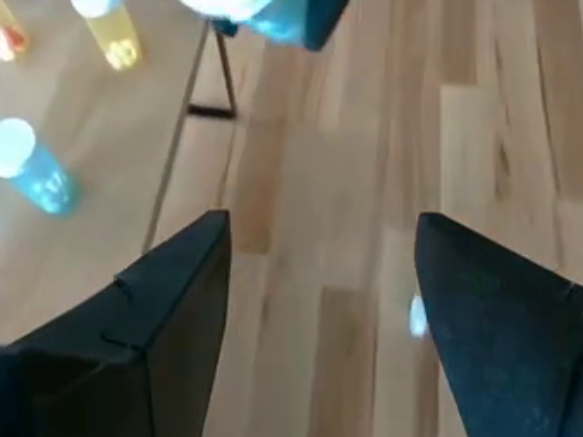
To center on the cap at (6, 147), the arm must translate left.
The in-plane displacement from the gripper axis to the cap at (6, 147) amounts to 137 millimeters left and 33 millimeters down.
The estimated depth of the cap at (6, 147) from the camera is 254 millimeters.
